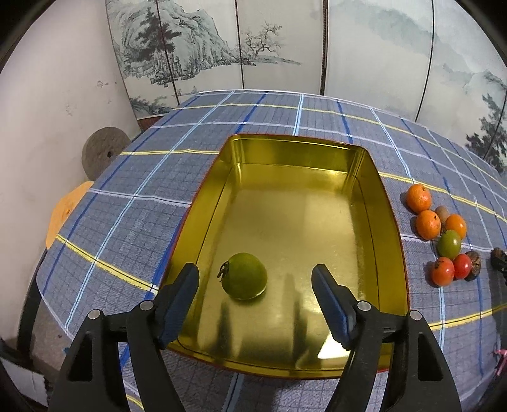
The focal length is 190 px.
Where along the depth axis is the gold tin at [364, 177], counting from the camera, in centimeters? 21.5 cm
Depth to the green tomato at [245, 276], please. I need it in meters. 0.137 m
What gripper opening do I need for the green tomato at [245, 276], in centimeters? 3.7 cm
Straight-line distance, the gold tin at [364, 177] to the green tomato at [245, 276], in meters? 0.190 m
